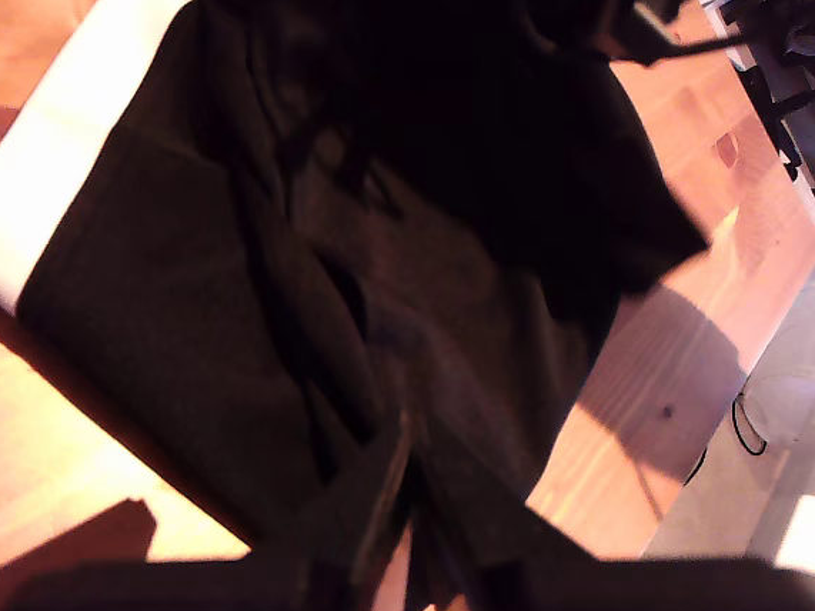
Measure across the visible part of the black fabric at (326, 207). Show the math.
Real span ≈ 21.8 cm
Edges: (144, 78), (578, 386)
Apparent span = √((578 − 144)² + (386 − 78)²) = 532 px
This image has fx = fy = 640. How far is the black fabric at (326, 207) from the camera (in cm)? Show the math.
Depth = focal length × real span / apparent span = 640 × 21.8 / 532 = 26.2 cm
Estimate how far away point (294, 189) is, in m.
0.24
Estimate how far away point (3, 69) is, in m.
0.20
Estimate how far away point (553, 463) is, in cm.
29.3
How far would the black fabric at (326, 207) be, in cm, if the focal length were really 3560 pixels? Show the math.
Depth = focal length × real span / apparent span = 3560 × 21.8 / 532 = 145.9 cm
